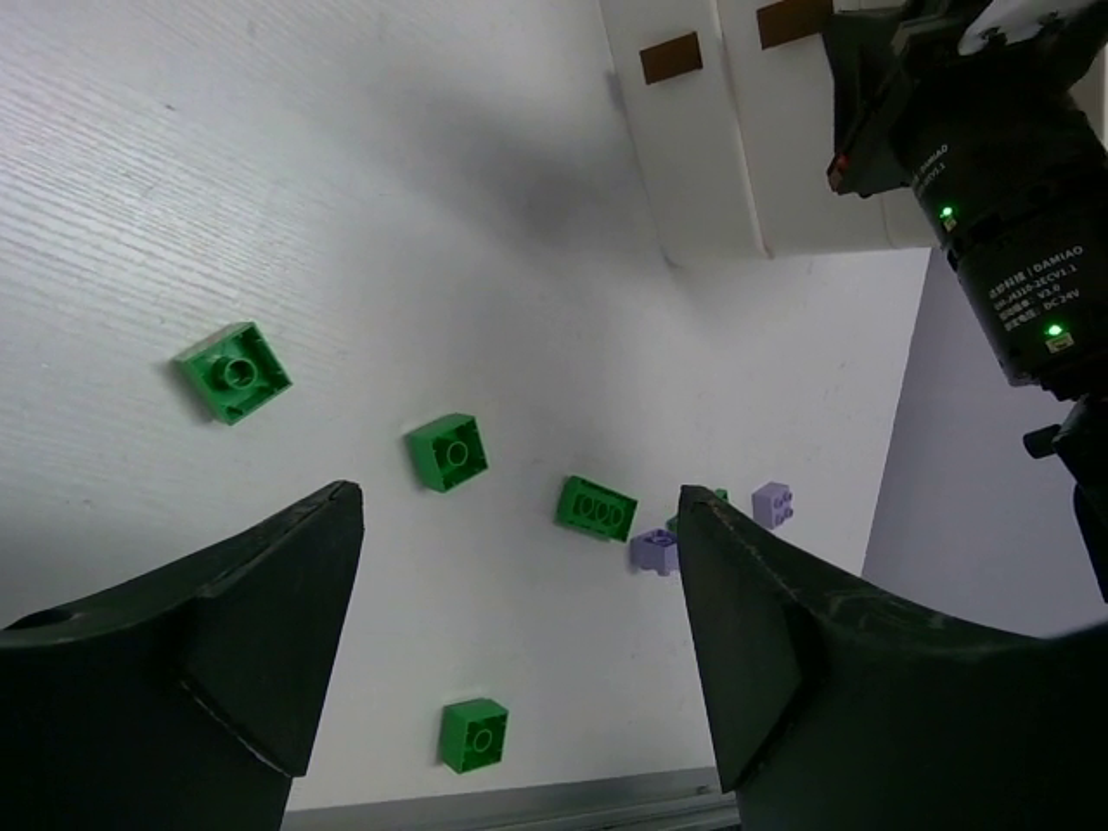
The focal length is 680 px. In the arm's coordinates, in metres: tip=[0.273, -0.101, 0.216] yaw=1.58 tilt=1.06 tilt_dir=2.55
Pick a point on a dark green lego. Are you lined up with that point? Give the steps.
Dark green lego: pixel (232, 367)
Going straight down, the gripper lands at: (203, 432)
Offset right in the image ~ 0.008 m
Offset up in the image ~ 0.028 m
Image right, in the arm's axes = (cos(yaw), sin(yaw)) = (cos(1.58), sin(1.58)) = (-0.009, 1.000)
Image up, in the arm's axes = (-sin(yaw), cos(yaw)) = (-1.000, -0.009)
Move = offset right * image right + offset up * image up = 0.008 * (-0.009, 1.000) + 0.028 * (-1.000, -0.009) = (-0.028, 0.008) m
New position = tip + move = (0.273, -0.101) + (-0.028, 0.008) = (0.245, -0.093) m
Distance to move = sqrt((-0.028)**2 + 0.008**2) = 0.029 m
Lined up (within 0.02 m)? 0.029 >= 0.02, so no
